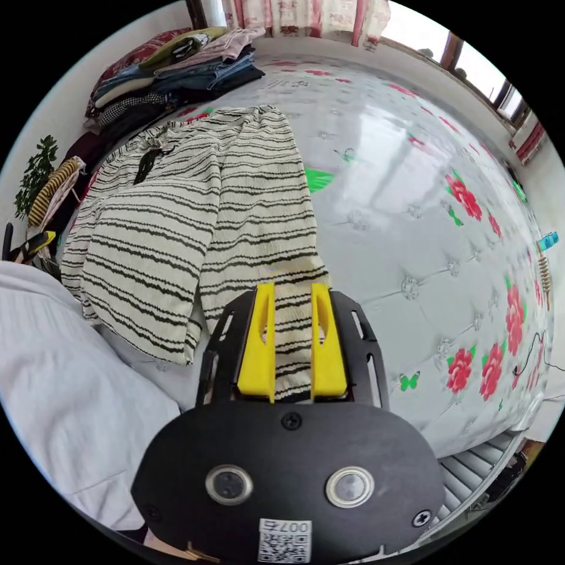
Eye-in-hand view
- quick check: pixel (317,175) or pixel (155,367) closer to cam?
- pixel (155,367)
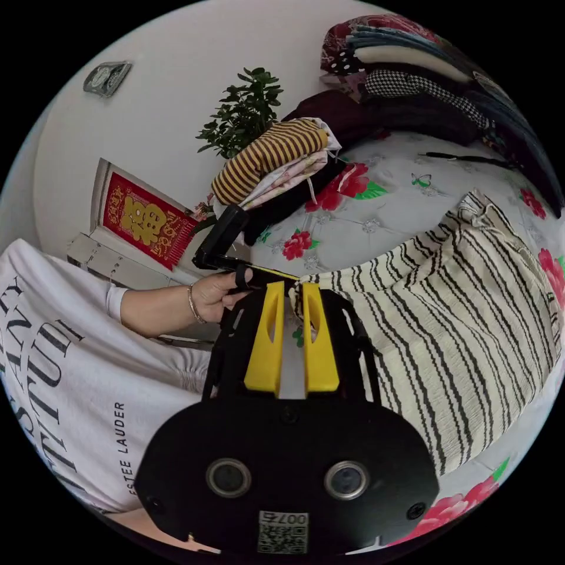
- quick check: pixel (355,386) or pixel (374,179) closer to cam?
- pixel (355,386)
